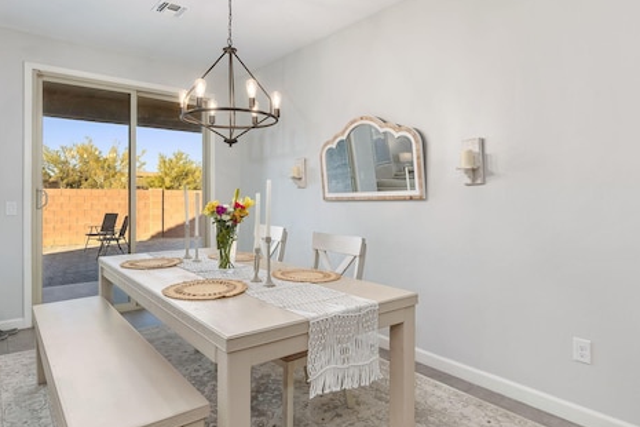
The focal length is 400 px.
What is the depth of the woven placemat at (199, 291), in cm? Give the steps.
Edge pixels: (161, 291), (247, 288)
Physical span ~ 37.4 cm
Span in pixels = sqrt((247 - 161)**2 + (291 - 288)**2) = 86 px
Depth = focal length * physical span / span in pixels = 400 * 37.4 / 86 = 174.0 cm
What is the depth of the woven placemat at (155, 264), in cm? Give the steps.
Edge pixels: (120, 265), (181, 262)
Physical span ~ 36.6 cm
Span in pixels = sqrt((181 - 120)**2 + (265 - 262)**2) = 61 px
Depth = focal length * physical span / span in pixels = 400 * 36.6 / 61 = 240.0 cm
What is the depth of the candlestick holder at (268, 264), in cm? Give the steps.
Edge pixels: (266, 235), (269, 287)
Physical span ~ 23.7 cm
Span in pixels = sqrt((269 - 266)**2 + (287 - 235)**2) = 52 px
Depth = focal length * physical span / span in pixels = 400 * 23.7 / 52 = 182.3 cm
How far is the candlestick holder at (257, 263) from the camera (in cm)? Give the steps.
Edge pixels: (258, 244), (256, 282)
Physical span ~ 18.3 cm
Span in pixels = sqrt((258 - 256)**2 + (282 - 244)**2) = 38 px
Depth = focal length * physical span / span in pixels = 400 * 18.3 / 38 = 192.6 cm
